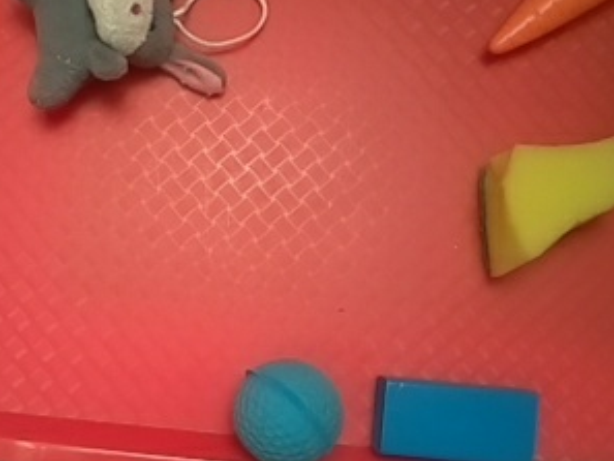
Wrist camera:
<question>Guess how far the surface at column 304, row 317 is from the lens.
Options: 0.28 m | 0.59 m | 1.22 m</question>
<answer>0.28 m</answer>
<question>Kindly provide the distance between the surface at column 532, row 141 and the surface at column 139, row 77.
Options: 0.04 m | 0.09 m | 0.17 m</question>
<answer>0.17 m</answer>
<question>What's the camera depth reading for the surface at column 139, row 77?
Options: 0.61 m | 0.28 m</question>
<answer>0.28 m</answer>
